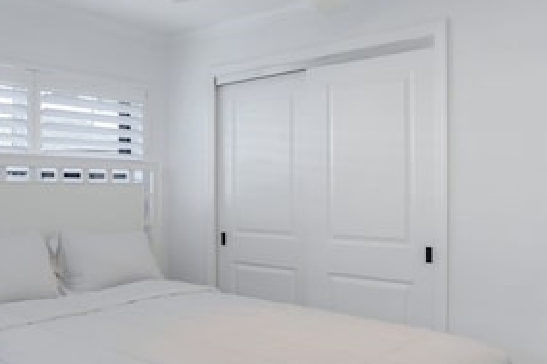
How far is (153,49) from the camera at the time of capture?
4.17 m

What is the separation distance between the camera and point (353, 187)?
3.43m

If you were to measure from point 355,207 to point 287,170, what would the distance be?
565 mm

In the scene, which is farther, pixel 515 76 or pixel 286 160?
pixel 286 160

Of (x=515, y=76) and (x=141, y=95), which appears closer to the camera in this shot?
(x=515, y=76)

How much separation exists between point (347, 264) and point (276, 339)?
1.39 metres

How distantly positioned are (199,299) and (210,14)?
6.54 feet

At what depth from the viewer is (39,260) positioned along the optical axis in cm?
267

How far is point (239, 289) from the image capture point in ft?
13.0

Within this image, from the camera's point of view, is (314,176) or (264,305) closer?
(264,305)

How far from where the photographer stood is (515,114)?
2.93 m

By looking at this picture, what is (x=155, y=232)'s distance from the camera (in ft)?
12.1

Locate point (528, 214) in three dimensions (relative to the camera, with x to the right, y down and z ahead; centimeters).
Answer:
(115, 16, 288)

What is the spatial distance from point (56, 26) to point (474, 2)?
2.39 m

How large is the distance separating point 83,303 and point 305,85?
6.48 feet

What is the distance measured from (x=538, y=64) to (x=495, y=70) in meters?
0.18

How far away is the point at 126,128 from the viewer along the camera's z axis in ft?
12.9

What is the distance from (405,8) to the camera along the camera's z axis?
325cm

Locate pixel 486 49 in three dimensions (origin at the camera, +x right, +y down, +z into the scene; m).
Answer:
(1.00, -0.64, 3.01)

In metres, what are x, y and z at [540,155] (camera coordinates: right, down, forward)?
(1.18, -0.12, 2.85)

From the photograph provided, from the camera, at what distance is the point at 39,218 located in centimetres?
297
